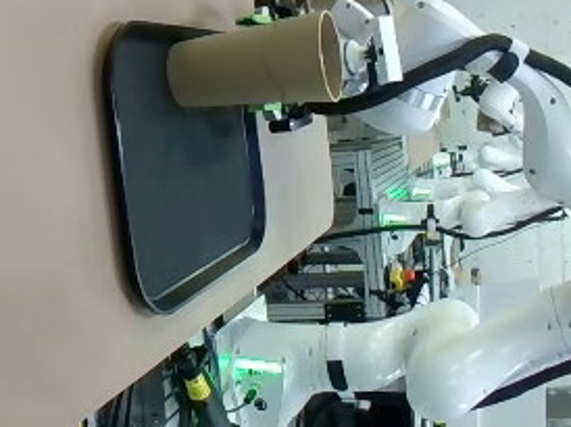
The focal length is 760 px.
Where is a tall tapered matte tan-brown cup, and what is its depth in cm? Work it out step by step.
Position in the image: (284, 61)
Edges: (252, 25), (256, 102)
Span in pixels = sqrt((256 - 252)^2 + (102 - 25)^2) = 77 px
True span ≈ 7.2 cm
Depth = focal length * true span / span in pixels = 760 * 7.2 / 77 = 71.1 cm
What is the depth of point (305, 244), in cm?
113.7
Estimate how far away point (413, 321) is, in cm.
112.9
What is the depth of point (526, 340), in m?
0.983
